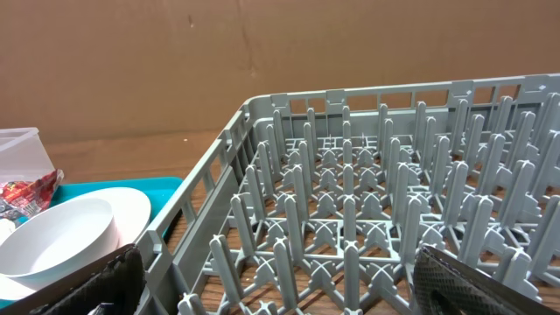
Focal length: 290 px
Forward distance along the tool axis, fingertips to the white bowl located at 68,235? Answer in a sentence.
Looking down the gripper's axis, the fingertips are behind the white bowl located at 68,235 by 22.1 centimeters.
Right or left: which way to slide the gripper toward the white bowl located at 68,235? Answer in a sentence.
Compared with the jaws, the white bowl located at 68,235 is off to the left.
